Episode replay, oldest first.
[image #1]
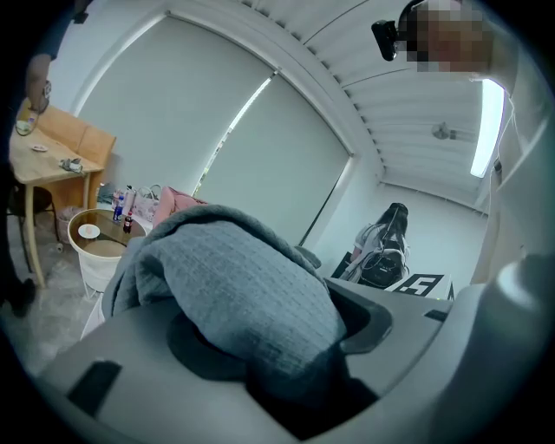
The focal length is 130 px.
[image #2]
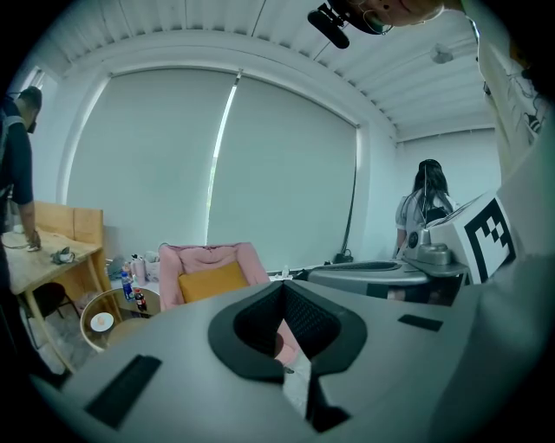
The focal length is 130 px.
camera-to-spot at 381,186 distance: 161.4 centimeters
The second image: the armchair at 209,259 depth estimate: 77.4 centimeters
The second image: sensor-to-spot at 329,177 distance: 151.4 centimeters
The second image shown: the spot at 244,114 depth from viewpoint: 104.4 centimeters
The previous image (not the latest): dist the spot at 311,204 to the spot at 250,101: 161.9 centimeters
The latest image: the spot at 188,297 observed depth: 52.1 centimeters
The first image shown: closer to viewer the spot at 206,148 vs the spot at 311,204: The spot at 206,148
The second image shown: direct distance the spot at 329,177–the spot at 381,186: 91.3 centimeters
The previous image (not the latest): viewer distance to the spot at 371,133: 168.9 centimeters
